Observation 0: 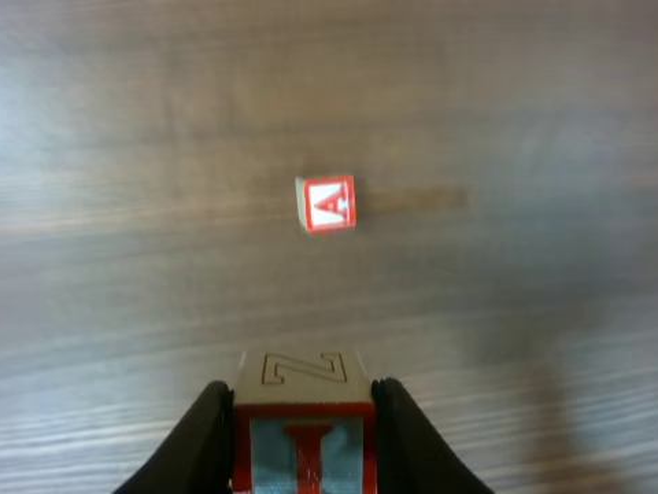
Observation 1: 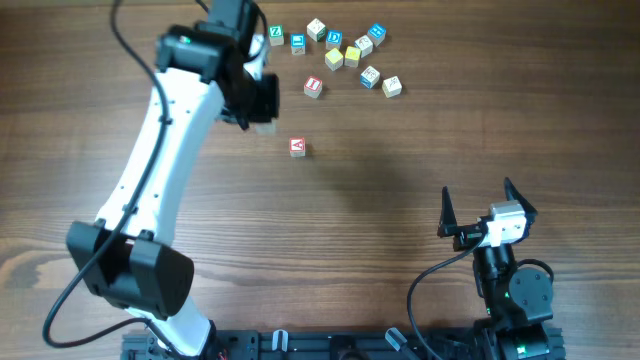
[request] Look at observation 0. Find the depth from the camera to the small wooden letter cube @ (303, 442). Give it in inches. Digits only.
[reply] 3.1
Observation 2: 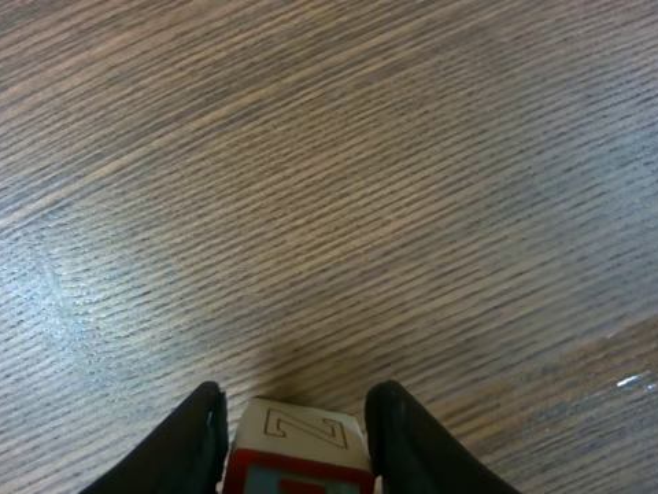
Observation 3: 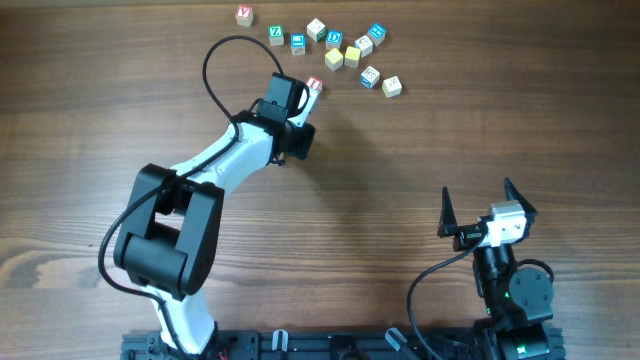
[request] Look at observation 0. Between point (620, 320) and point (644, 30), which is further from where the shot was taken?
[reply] point (620, 320)
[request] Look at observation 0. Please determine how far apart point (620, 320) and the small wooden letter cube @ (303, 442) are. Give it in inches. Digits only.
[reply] 14.3
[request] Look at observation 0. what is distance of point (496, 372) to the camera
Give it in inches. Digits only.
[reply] 13.6
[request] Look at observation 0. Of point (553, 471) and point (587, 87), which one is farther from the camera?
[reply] point (553, 471)
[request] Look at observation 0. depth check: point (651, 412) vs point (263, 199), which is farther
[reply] point (651, 412)
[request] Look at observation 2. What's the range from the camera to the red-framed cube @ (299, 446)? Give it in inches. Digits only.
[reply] 3.3
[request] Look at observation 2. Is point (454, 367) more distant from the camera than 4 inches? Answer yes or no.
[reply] Yes
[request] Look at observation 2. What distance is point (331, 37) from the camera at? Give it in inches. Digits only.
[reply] 4.7
